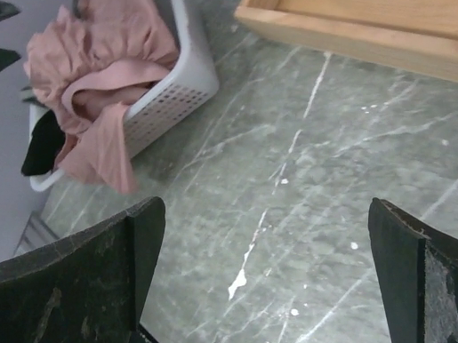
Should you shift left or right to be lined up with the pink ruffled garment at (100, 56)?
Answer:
Left
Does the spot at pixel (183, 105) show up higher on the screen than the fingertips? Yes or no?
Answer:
Yes
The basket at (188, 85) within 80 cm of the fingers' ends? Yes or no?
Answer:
Yes
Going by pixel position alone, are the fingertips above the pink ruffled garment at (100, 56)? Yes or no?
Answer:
No
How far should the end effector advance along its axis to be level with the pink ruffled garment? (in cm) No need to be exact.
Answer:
33 cm
